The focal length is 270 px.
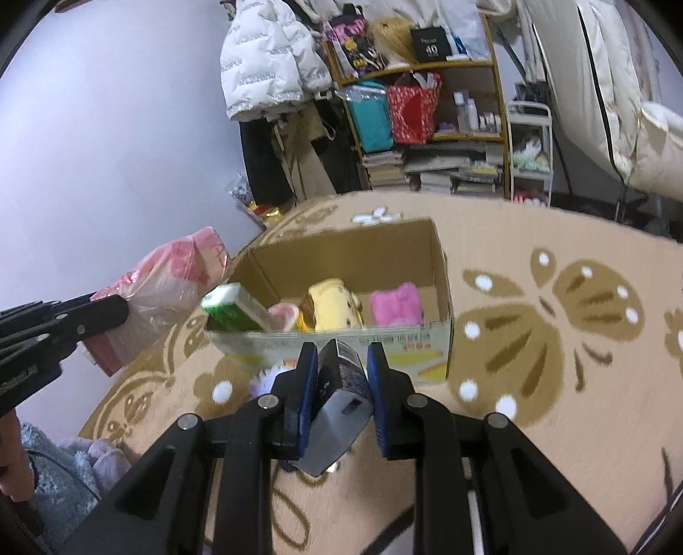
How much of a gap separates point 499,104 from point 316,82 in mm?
738

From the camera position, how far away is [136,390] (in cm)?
35.6

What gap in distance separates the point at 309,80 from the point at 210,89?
582mm

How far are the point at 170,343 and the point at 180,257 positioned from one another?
0.380 metres

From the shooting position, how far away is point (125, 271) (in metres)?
0.894

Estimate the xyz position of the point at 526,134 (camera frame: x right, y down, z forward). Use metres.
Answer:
(0.811, -0.635, 0.841)

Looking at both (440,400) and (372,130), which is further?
(372,130)

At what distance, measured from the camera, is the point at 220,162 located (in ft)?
3.813

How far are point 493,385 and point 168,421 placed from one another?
0.423m

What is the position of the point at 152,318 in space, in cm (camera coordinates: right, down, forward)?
(-12.4, 2.6, 14.2)

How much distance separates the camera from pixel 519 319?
0.271 metres

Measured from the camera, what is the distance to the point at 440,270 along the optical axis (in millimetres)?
250

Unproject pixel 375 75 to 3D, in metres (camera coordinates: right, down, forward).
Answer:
(0.140, -0.851, 0.883)

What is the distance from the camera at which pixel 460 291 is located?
334mm

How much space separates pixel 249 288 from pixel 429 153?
1093 mm

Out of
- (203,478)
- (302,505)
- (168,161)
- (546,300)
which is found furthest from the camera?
(168,161)

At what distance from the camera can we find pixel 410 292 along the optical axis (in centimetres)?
29.6

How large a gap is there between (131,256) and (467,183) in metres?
1.547

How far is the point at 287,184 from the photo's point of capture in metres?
1.224

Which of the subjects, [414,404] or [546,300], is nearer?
[414,404]

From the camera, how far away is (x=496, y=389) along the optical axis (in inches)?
8.82

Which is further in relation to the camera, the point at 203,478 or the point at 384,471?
the point at 384,471

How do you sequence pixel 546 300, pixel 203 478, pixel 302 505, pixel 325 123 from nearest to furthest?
pixel 203 478
pixel 302 505
pixel 546 300
pixel 325 123
